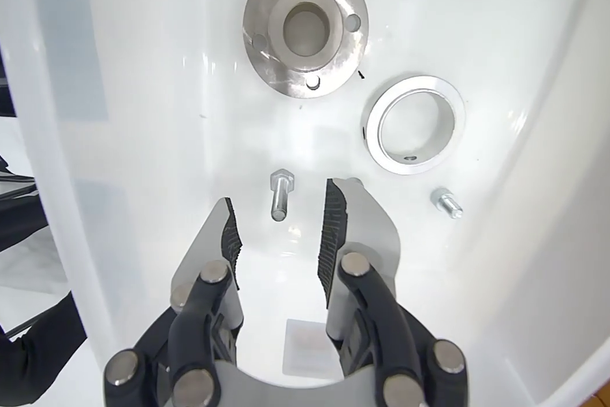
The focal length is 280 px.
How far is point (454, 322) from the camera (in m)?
0.23
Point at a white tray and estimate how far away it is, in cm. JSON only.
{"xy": [524, 232], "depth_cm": 17.8}
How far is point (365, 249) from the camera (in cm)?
9.5
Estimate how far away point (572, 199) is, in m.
0.16
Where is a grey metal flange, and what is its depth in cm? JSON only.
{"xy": [306, 27], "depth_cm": 11.0}
